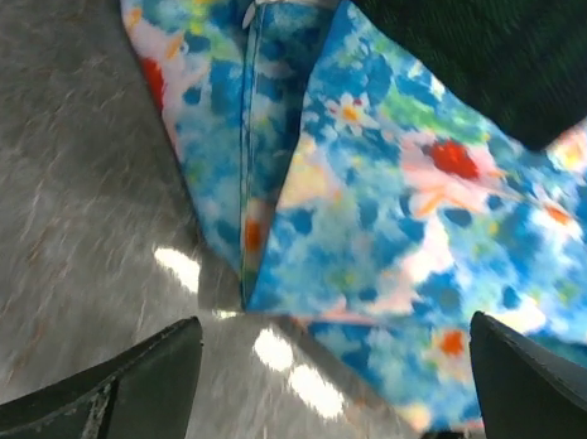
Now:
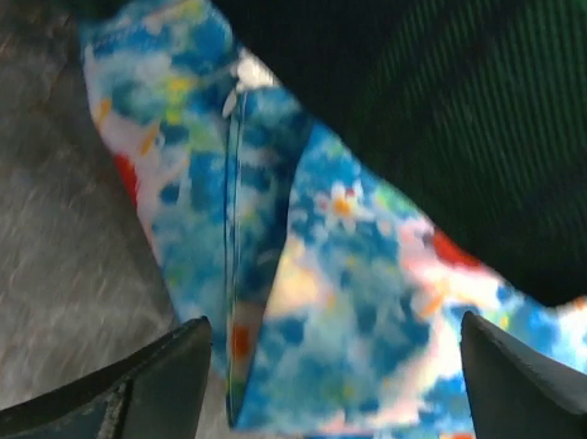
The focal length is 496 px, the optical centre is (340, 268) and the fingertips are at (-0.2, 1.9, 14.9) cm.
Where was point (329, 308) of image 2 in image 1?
[336, 202]
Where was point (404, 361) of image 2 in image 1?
[401, 255]
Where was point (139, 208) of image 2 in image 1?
[164, 108]
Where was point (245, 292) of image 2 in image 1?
[258, 190]
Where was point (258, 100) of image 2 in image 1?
[274, 13]
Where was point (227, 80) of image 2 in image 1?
out of view
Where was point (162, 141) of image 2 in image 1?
[186, 49]
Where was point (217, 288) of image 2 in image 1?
[233, 185]
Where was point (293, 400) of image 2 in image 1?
[301, 284]
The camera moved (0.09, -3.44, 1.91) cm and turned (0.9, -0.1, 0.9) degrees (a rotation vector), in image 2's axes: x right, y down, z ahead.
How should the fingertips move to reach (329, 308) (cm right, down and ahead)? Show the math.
Match in image 1: (336, 202)
Lens distortion: small
Corrected for the turn = (336, 202) rotated by (-0.9, 0.1, -0.9) degrees = (336, 210)
Parallax in y = 210 - 308 = -98 px
Pixels from centre = 210 - 268 = -58 px
Depth = (focal length × move down - pixels from centre × move ahead) / parallax = (496 × (-3.44) - (-58) × 1.91) / (-98) = (-1706.24 - (-110.78)) / (-98) = -1595.46 / (-98) = 16.3 cm
Right of the camera = (x - centre x) × depth / focal length = (329 - 340) × 16.3 / 496 = -0.4 cm
Down from the camera = (y - centre y) × depth / focal length = (308 - 268) × 16.3 / 496 = 1.3 cm
Offset = (right, down, depth) - fingertips = (-0.4, 1.3, 16.3) - (-0.2, 1.9, 14.9) = (-0.2, -0.6, 1.4) cm
Between the fingers? maybe
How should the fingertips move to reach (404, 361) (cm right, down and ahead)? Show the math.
Match in image 1: (401, 255)
Lens distortion: small
Corrected for the turn = (401, 255) rotated by (-0.9, 0.1, -0.9) degrees = (402, 262)
Parallax in y = 262 - 361 = -99 px
Pixels from centre = 262 - 268 = -6 px
Depth = (focal length × move down - pixels from centre × move ahead) / parallax = (496 × (-3.44) - (-6) × 1.91) / (-99) = (-1706.24 - (-11.46)) / (-99) = -1694.78 / (-99) = 17.1 cm
Right of the camera = (x - centre x) × depth / focal length = (404 - 340) × 17.1 / 496 = 2.2 cm
Down from the camera = (y - centre y) × depth / focal length = (361 - 268) × 17.1 / 496 = 3.2 cm
Offset = (right, down, depth) - fingertips = (2.2, 3.2, 17.1) - (-0.2, 1.9, 14.9) = (2.4, 1.3, 2.2) cm
Between the fingers? no
